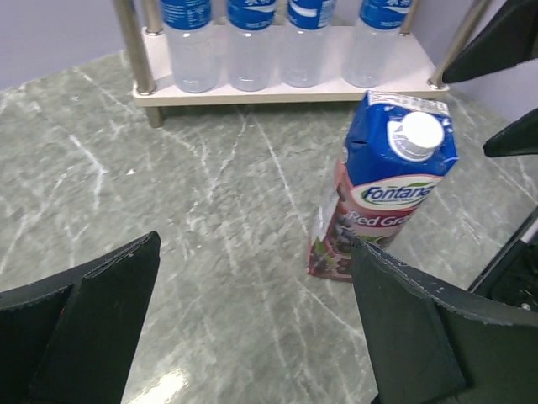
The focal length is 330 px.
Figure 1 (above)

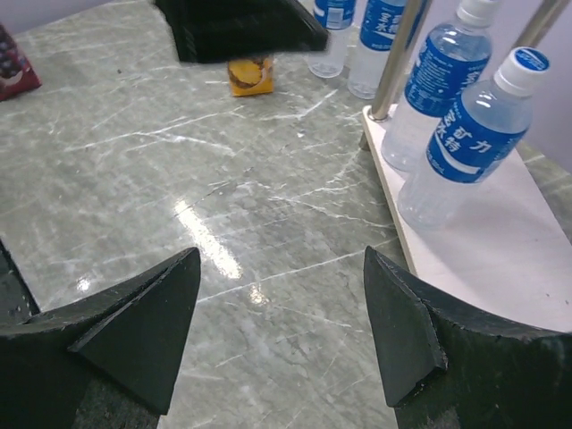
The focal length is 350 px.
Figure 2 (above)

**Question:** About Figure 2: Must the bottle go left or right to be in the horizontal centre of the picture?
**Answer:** left

